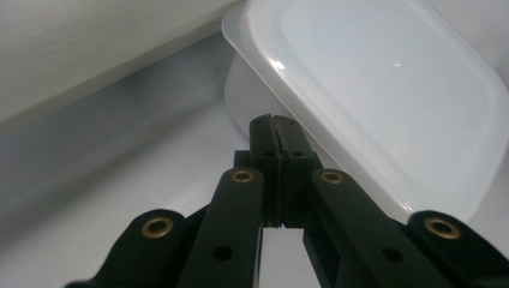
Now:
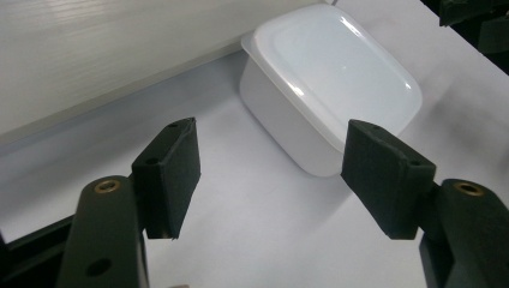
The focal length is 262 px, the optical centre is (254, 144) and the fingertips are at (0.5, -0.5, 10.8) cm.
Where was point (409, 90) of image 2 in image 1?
[497, 104]
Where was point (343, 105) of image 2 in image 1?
[398, 130]
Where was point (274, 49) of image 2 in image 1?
[280, 36]
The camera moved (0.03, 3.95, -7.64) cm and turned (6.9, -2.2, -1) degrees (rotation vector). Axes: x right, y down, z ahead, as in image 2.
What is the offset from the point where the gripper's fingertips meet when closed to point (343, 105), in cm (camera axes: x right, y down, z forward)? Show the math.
Same point in image 1: (398, 130)
Lens distortion: small
Corrected for the turn = (398, 130) rotated by (-6.9, 2.2, 1) degrees = (412, 164)
Shift in x = 412 - 343 = 69 px
Pixels from centre = 412 - 254 = 158 px
Depth = (focal length * move right - pixels from centre * move ahead) / shift = (262 * 0.03 - 158 * (-7.64)) / 69 = (7.86 - (-1207.12)) / 69 = 1214.98 / 69 = 17.6 cm
Right of the camera = (x - centre x) * depth / focal length = (343 - 254) * 17.6 / 262 = 6.0 cm
Down from the camera = (y - centre y) * depth / focal length = (105 - 144) * 17.6 / 262 = -2.6 cm
Offset = (right, down, depth) - fingertips = (6.0, -2.6, 17.6) - (0.5, -0.5, 10.8) = (5.5, -2.1, 6.8) cm
Between the fingers? no
